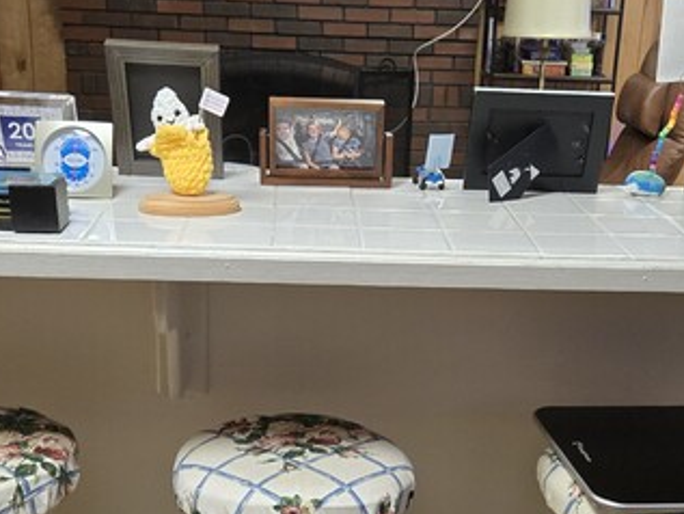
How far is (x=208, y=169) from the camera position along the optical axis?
1.44 meters

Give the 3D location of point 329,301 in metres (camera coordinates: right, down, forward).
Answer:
(-0.02, 0.06, 1.55)

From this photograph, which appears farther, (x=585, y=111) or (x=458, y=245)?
(x=585, y=111)

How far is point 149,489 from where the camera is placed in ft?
5.33

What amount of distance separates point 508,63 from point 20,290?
3.98 m

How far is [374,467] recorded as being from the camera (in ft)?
4.26

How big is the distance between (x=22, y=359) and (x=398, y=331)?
0.54 metres

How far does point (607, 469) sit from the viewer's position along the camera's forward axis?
130 centimetres

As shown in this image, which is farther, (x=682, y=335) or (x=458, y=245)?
(x=682, y=335)

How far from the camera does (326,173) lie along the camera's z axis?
62.7 inches

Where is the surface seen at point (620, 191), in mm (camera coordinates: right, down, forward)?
(429, -100, 1651)

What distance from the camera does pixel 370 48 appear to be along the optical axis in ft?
17.0

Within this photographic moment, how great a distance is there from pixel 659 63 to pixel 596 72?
3.69 m

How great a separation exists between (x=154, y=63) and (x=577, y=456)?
775mm

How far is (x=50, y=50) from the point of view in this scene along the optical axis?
215 inches

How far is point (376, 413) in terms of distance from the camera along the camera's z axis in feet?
5.24

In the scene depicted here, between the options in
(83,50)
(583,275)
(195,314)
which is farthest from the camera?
(83,50)

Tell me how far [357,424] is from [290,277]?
364 mm

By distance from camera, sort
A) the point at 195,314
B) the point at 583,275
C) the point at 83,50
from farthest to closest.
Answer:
the point at 83,50 → the point at 195,314 → the point at 583,275

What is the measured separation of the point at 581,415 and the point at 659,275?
0.29m

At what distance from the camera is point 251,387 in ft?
5.20

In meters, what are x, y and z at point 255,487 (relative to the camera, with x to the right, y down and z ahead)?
(-0.10, 0.27, 1.25)

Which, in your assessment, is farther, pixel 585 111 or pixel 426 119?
pixel 426 119
